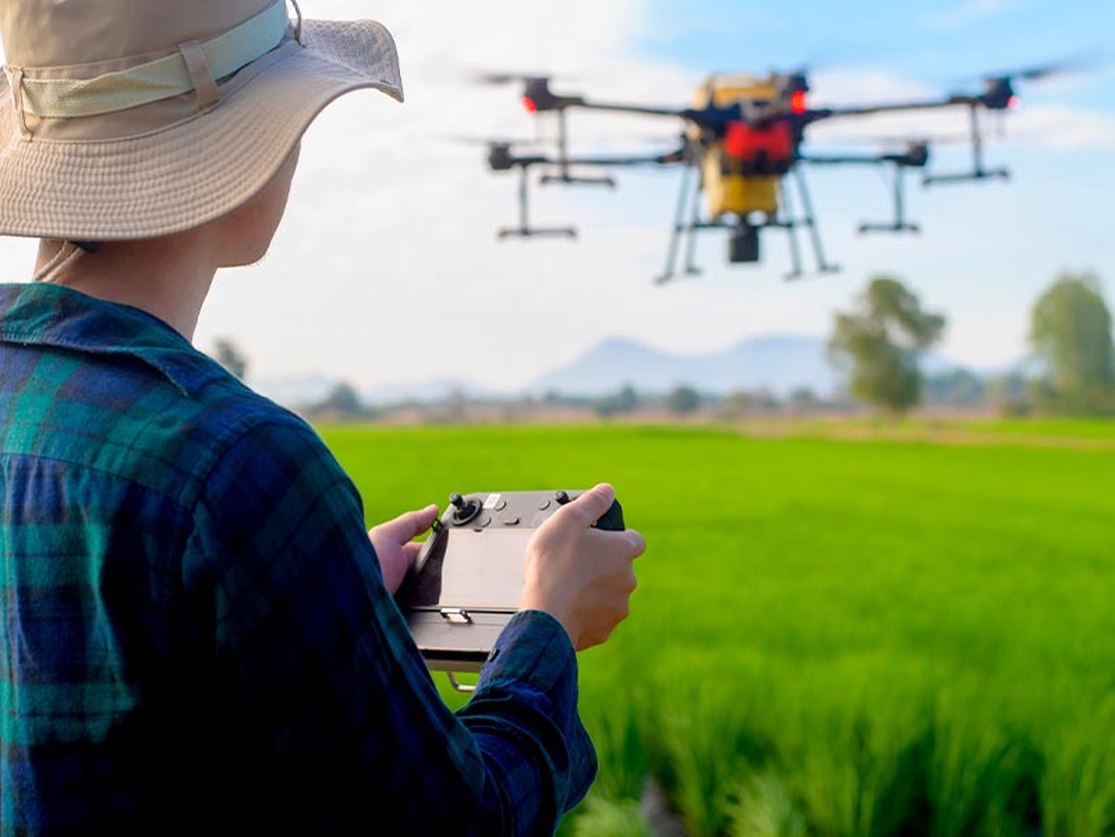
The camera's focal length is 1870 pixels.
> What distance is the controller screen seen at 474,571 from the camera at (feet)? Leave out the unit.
5.4
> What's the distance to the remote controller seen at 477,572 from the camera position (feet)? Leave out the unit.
5.4
